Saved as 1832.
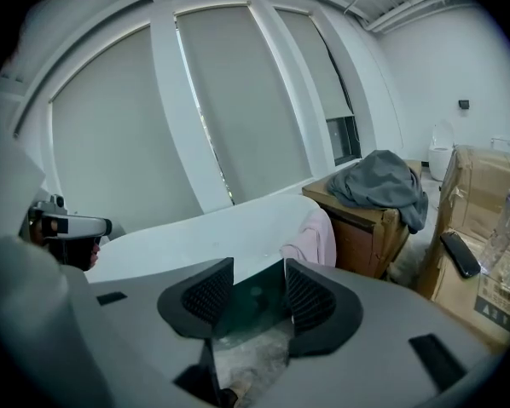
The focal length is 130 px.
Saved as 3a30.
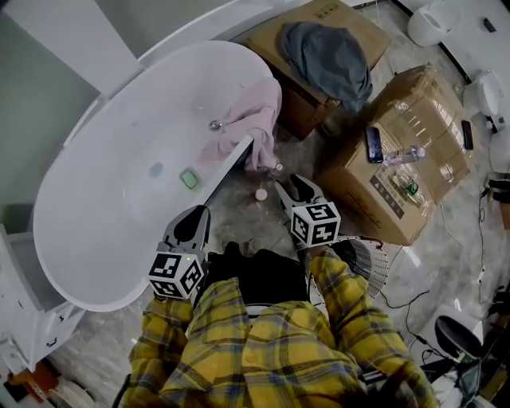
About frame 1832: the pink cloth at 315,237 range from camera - 14.7in
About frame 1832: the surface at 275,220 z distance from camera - 31.6in
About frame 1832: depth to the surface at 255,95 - 33.1in
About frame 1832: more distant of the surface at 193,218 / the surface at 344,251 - the surface at 193,218
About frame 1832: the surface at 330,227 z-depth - 17.7in
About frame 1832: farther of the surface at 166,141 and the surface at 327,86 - the surface at 327,86
